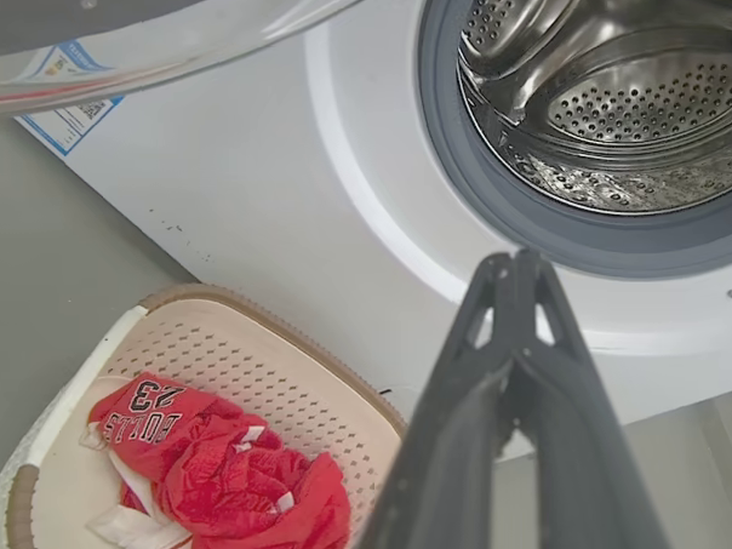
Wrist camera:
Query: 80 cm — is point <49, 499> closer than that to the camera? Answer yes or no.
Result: Yes.
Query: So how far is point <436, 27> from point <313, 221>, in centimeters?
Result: About 21 cm apart.
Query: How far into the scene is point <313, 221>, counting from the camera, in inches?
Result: It's 22 in away.
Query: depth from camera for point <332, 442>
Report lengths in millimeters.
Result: Point <332, 442> sits about 605 mm away.
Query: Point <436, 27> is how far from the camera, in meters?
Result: Maybe 0.42 m.
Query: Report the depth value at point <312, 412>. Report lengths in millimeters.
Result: It's about 587 mm away.
